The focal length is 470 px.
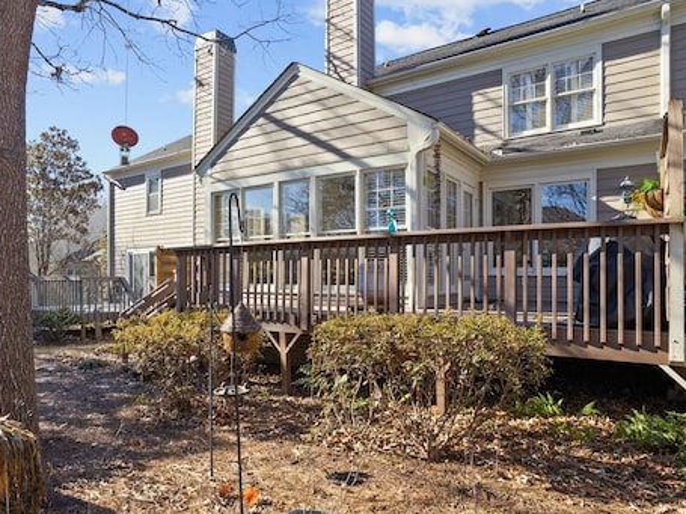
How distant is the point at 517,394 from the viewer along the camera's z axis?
152 inches

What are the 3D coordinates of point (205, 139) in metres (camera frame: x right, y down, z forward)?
(-3.72, -3.17, 12.66)

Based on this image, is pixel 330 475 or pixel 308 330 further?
pixel 308 330

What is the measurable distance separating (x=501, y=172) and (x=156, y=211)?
11.1m

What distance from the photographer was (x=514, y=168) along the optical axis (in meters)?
9.05

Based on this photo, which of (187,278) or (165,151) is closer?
(187,278)

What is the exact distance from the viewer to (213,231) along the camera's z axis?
9.64m

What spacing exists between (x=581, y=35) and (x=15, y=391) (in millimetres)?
10105

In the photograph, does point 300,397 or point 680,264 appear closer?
point 680,264

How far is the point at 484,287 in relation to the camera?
5.06 meters

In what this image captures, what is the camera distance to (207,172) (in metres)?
9.76

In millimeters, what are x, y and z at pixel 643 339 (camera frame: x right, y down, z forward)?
(2716, 756, 4384)

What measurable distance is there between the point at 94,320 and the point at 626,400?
487 inches

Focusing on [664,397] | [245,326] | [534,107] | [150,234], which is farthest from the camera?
[150,234]

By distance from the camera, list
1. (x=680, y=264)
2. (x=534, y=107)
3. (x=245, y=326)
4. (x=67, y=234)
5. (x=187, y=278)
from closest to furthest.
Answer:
(x=245, y=326)
(x=680, y=264)
(x=187, y=278)
(x=534, y=107)
(x=67, y=234)

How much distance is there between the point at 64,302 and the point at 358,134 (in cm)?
1017

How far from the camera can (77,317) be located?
40.8 ft

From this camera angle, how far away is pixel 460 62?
394 inches

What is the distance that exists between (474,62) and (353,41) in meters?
2.58

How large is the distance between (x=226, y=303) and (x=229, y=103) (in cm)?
776

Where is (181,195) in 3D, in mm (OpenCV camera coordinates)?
(-5118, -1950, 14762)

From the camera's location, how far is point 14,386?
3095 mm

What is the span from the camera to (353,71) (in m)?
10.3
